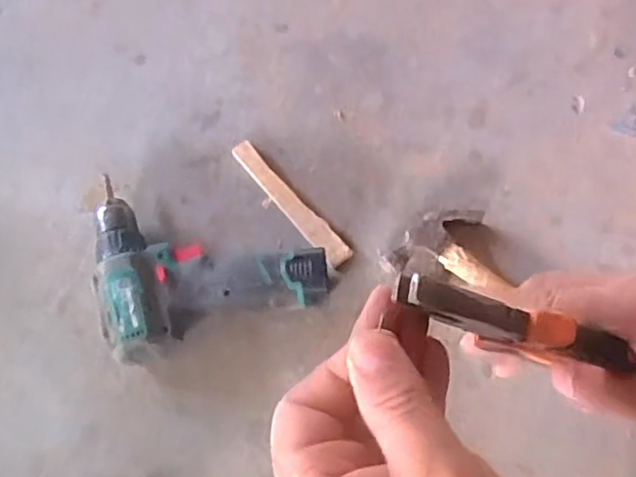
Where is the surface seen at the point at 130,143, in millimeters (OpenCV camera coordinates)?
(-199, -101, 653)

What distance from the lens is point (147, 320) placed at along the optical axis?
20.49 inches

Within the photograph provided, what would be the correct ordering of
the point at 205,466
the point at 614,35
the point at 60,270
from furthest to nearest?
the point at 614,35 → the point at 60,270 → the point at 205,466

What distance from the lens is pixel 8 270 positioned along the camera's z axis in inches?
23.28

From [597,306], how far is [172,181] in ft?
1.456

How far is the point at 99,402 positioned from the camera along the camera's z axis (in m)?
0.539

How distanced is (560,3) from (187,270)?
538mm

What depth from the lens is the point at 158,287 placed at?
0.540 metres

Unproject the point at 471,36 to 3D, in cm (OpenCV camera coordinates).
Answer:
(17.6, -23.2, 71.0)

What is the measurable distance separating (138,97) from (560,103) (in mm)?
457

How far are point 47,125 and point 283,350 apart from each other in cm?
35.8

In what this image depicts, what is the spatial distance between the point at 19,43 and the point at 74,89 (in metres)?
0.103

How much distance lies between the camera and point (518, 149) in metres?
0.638

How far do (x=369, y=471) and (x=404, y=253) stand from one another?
35.5 cm

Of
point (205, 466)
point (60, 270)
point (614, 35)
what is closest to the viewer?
point (205, 466)

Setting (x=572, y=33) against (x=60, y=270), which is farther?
(x=572, y=33)

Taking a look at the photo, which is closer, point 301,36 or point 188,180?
point 188,180

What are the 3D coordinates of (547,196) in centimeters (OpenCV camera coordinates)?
(22.9, -4.2, 61.5)

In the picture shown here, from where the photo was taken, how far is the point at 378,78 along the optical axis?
26.93 inches

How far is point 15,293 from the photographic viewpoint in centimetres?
58.2

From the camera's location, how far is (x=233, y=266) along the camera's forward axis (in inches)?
21.60

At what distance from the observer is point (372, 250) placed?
592 millimetres

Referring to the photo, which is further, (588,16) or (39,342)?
(588,16)
